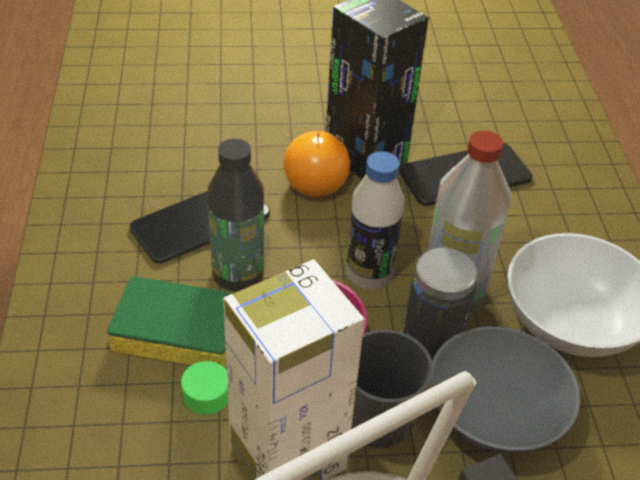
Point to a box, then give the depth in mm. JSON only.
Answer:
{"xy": [374, 77], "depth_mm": 957}

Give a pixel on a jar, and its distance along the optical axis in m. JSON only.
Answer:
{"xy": [440, 297], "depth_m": 0.817}

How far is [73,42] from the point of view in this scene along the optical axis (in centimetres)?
123.6

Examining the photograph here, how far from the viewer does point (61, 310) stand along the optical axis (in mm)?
904

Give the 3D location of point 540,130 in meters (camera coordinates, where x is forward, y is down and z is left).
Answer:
(1.144, -0.138, -0.278)

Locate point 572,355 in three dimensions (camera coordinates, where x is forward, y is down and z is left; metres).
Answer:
(0.892, 0.114, -0.248)

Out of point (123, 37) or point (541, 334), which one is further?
point (123, 37)

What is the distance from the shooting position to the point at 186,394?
32.06 inches

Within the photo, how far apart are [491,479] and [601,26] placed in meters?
2.444

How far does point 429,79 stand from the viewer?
121.1cm

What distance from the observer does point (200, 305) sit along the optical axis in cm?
87.6

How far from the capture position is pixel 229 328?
2.194 feet

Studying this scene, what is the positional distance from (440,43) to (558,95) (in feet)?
0.606

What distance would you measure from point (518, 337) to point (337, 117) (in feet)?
1.114

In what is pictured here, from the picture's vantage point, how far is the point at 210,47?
48.89 inches

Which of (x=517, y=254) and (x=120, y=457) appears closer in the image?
(x=120, y=457)

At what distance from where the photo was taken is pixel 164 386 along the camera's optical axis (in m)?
0.845

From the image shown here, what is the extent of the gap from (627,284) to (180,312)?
0.452 metres
